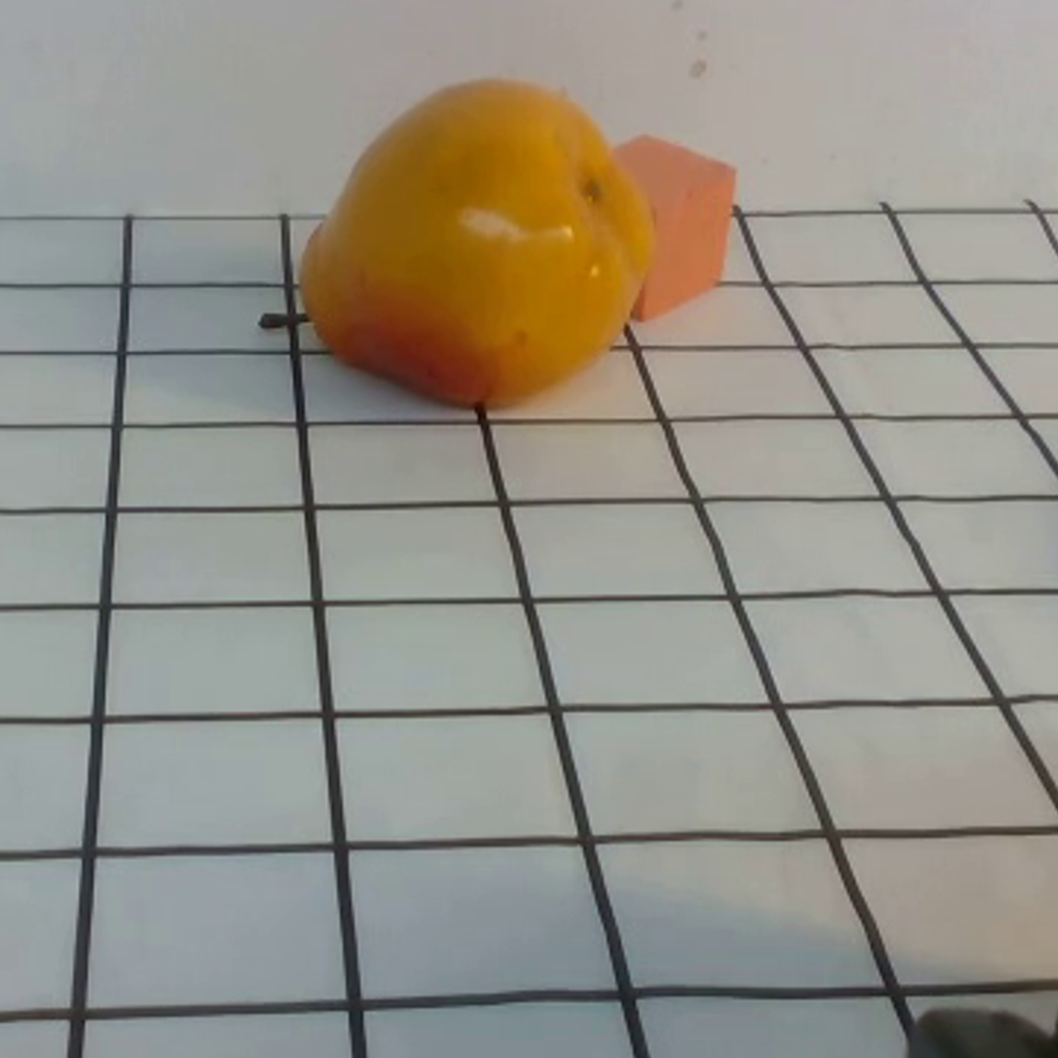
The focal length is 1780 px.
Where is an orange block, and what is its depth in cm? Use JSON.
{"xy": [687, 183], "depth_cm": 51.7}
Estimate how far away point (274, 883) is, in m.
0.344
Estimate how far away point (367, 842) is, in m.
0.354
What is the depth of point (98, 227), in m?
0.564
